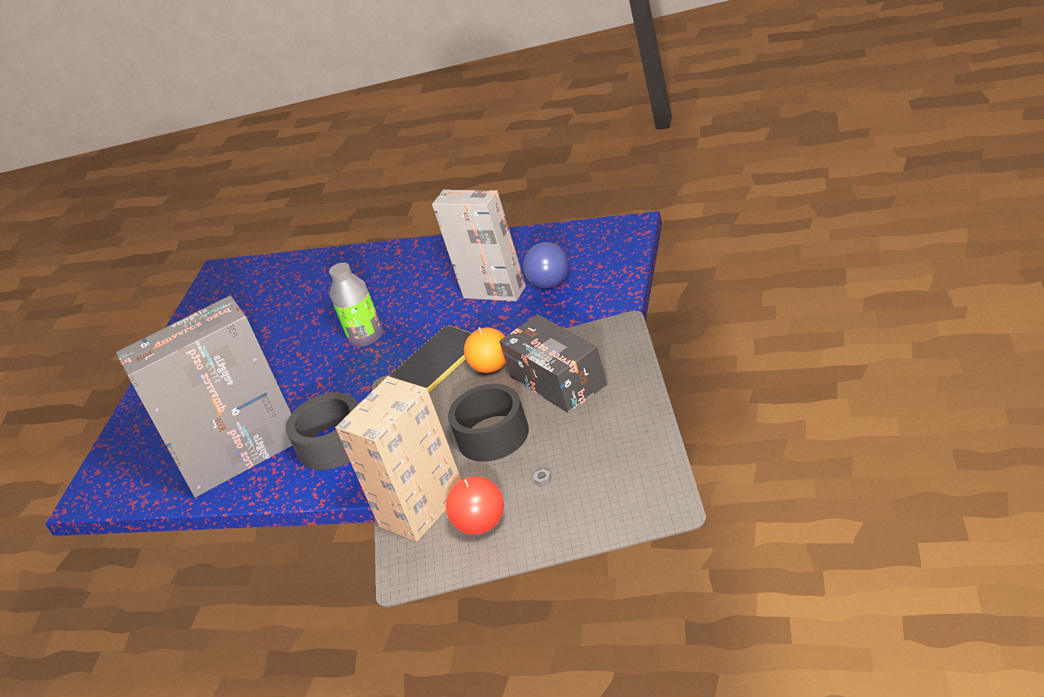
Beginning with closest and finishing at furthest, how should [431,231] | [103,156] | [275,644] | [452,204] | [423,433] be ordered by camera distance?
1. [423,433]
2. [452,204]
3. [275,644]
4. [431,231]
5. [103,156]

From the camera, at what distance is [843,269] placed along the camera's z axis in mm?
2805

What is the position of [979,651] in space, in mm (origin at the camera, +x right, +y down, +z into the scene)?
(689, 457, 1991)

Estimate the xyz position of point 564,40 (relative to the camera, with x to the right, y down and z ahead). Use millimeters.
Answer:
(131, -942, 4038)

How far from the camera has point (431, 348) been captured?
187.1cm

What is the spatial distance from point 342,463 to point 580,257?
19.61 inches

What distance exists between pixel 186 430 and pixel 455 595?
78.8 cm

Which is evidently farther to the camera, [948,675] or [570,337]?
[948,675]

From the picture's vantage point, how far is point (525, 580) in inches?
91.76

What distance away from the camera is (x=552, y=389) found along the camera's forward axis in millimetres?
1697

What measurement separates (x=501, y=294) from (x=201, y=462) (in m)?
0.49

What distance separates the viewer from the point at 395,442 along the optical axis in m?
1.51

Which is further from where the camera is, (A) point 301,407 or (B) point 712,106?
(B) point 712,106

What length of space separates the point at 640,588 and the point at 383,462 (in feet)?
2.87

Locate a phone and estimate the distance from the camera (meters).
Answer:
(434, 359), 1.849 meters

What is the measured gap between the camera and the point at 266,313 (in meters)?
2.07

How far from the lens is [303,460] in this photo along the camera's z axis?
1.74m

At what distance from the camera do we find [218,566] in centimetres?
255.8
